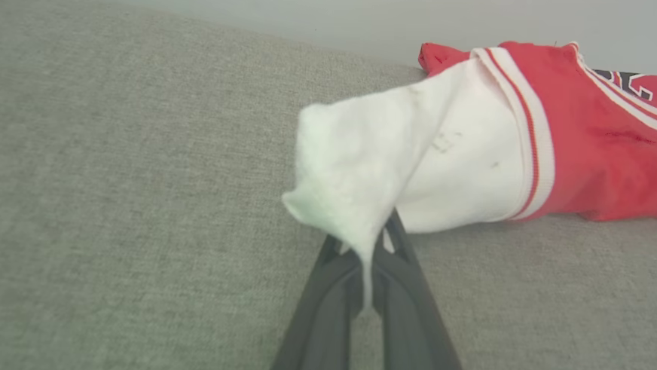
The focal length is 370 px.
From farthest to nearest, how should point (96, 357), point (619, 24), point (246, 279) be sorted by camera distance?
1. point (619, 24)
2. point (246, 279)
3. point (96, 357)

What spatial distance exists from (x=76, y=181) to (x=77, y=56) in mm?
94

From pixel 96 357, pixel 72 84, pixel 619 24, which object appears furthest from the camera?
pixel 619 24

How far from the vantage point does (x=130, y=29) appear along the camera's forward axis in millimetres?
239

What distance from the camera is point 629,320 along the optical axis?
0.502 feet

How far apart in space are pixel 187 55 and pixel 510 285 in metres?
0.218

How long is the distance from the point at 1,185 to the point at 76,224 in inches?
1.36

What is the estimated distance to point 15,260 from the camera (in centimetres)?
13.1

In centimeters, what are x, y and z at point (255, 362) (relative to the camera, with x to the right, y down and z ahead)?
(-2.3, 5.7, 12.2)

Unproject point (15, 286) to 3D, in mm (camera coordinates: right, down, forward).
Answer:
(-99, 32, 126)

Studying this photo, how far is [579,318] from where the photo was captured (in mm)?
150

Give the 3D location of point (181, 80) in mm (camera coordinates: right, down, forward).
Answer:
(-80, -57, 211)

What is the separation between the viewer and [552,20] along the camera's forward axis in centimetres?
35.2

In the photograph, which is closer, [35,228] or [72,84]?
[35,228]

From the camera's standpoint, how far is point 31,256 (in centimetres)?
13.3

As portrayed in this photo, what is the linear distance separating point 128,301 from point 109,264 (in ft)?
0.052

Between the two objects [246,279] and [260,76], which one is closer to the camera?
[246,279]

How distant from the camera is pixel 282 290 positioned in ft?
0.455

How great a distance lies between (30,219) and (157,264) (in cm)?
4.8

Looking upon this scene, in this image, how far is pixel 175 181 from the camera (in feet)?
0.535

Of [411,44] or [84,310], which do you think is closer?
[84,310]

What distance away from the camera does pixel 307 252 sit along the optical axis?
0.494ft
